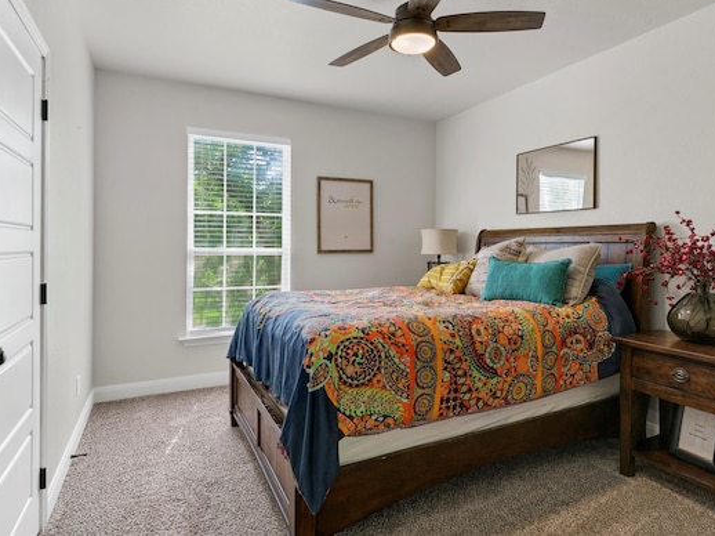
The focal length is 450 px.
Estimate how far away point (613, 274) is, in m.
2.982
